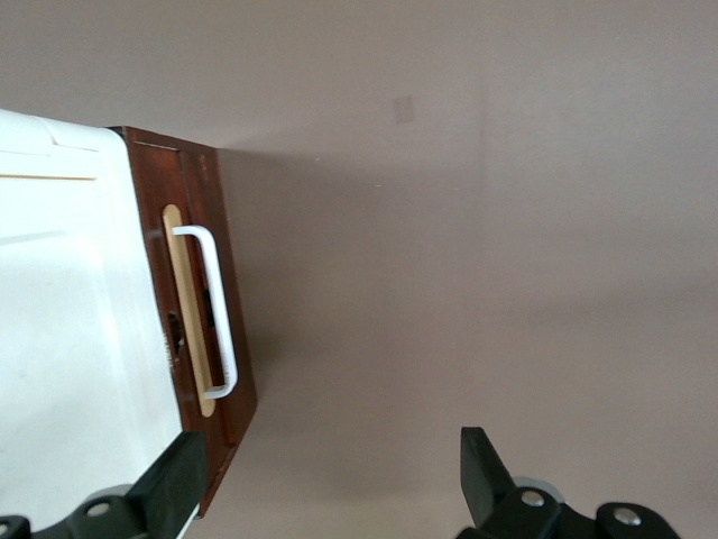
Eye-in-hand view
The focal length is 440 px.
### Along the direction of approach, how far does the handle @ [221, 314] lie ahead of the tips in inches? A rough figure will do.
10

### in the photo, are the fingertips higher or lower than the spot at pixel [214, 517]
higher

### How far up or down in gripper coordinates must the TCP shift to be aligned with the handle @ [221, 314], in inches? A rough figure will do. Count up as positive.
-1

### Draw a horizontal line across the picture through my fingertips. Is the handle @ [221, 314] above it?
yes

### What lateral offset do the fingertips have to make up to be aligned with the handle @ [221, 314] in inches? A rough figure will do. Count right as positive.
-5

